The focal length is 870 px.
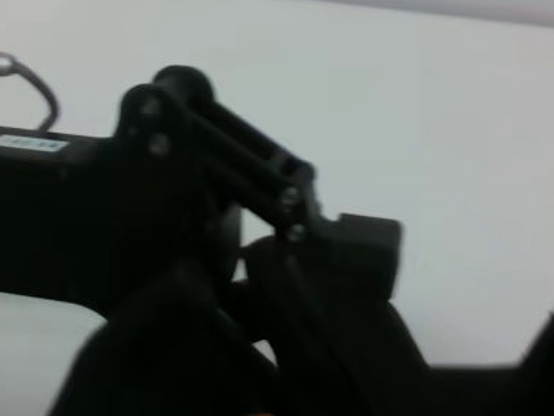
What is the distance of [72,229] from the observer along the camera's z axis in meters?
0.234

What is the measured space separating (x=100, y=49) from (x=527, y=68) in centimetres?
28.8

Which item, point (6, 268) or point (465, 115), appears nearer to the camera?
point (6, 268)

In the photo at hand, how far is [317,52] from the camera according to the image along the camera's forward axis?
571 mm

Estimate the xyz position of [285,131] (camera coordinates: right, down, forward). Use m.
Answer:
(0.005, -0.044, 0.504)

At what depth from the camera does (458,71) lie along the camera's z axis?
1.929 feet

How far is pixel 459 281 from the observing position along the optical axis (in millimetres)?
441

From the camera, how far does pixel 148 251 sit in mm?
230

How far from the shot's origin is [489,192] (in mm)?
498

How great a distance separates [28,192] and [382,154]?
0.302 m

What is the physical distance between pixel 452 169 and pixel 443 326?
0.122 metres

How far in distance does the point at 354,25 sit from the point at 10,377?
0.360m

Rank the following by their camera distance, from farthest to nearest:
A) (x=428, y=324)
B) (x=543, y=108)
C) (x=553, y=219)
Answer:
(x=543, y=108) > (x=553, y=219) > (x=428, y=324)

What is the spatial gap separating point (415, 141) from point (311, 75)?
3.16 inches

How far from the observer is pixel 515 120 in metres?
0.557

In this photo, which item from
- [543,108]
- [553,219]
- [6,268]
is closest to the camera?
[6,268]

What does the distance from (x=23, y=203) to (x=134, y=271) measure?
0.035 metres

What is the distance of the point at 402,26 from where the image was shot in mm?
617

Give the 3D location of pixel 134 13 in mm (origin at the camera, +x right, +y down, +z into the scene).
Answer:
(-92, -125, 564)

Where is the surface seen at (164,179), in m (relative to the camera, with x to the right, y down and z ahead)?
(-0.029, -0.007, 0.221)

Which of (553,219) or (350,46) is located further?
(350,46)

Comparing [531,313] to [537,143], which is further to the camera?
[537,143]

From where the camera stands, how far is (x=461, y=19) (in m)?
0.641
